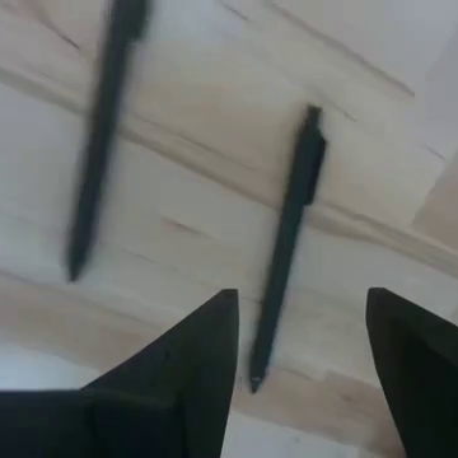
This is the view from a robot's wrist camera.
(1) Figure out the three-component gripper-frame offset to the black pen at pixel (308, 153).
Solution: right: 0.9 centimetres, then up: 2.4 centimetres, then forward: 8.3 centimetres
